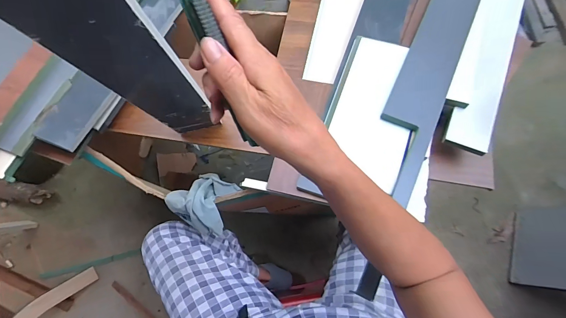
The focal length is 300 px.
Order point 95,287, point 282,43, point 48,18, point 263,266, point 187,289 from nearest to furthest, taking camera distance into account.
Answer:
point 48,18 < point 187,289 < point 282,43 < point 263,266 < point 95,287

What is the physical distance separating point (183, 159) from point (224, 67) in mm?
1062

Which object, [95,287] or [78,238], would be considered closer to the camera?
[95,287]

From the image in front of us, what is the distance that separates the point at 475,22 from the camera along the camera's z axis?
23.82 inches

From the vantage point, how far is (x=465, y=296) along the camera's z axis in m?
0.28

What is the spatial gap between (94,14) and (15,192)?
1.25 m

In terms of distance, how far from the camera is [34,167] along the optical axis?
3.900 feet

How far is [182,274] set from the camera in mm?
597

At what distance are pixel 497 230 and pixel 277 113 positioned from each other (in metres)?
1.32

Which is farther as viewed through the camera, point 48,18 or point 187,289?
point 187,289

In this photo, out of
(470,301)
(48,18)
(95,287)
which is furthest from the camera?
(95,287)

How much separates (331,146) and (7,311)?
139.1 cm

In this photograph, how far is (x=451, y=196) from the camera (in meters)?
1.20

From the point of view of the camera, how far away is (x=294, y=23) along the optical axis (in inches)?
28.21

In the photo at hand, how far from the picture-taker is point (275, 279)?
0.94 meters

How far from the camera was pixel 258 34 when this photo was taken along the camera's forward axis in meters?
0.77

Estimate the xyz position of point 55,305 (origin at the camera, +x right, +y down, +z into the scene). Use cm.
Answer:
(-78.1, 50.3, 102.5)

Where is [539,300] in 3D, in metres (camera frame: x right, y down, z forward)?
(0.929, 0.513, 1.083)

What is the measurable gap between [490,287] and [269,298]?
0.96 meters

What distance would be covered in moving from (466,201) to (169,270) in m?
1.12

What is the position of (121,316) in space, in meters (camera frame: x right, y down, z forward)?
(-0.576, 0.562, 1.066)

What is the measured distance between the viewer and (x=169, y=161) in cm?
118.2

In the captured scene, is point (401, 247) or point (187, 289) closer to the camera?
point (401, 247)
